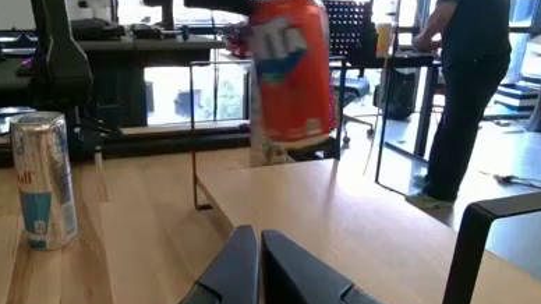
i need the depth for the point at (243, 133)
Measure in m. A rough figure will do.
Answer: 0.84 m
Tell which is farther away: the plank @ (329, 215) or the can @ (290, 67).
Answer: the plank
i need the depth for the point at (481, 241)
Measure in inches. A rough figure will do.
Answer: 6 in
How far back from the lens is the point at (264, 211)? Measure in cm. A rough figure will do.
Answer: 47 cm
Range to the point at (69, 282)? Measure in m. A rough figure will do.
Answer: 0.40 m
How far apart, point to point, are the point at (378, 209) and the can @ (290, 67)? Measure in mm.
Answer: 193 mm
